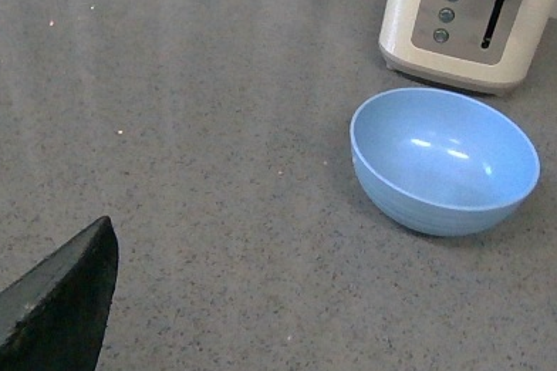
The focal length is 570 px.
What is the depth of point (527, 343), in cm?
35.0
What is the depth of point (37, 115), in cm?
49.1
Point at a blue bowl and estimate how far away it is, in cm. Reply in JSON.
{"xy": [442, 161], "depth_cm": 46.5}
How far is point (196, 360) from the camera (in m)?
0.32
